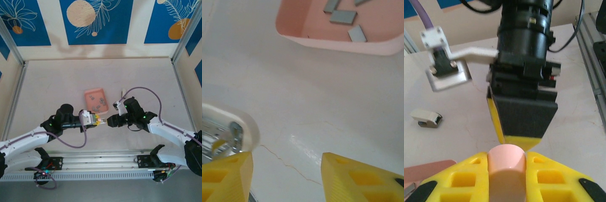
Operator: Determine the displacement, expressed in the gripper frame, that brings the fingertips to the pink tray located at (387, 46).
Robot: Right 75 mm, up 53 mm, forward 61 mm
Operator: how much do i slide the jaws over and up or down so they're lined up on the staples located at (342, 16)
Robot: Right 59 mm, up 74 mm
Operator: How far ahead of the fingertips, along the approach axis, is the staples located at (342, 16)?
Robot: 129 mm
